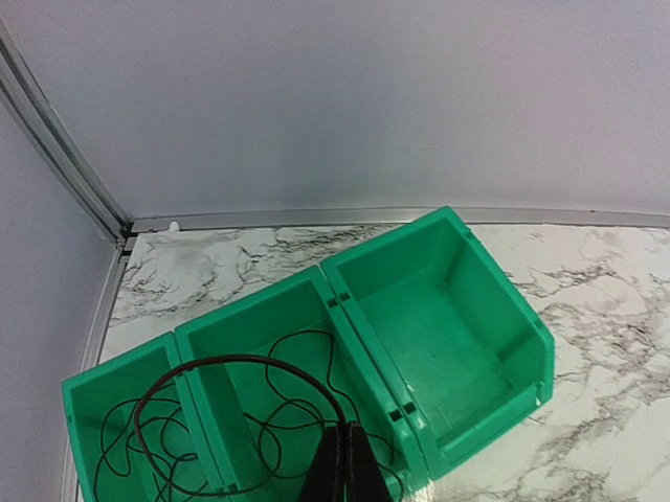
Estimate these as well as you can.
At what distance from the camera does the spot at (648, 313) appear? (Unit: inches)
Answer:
11.6 inches
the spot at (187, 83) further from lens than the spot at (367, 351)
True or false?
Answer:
True
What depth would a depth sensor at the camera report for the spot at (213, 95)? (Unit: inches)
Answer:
11.1 inches
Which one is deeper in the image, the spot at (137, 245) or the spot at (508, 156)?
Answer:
The spot at (137, 245)
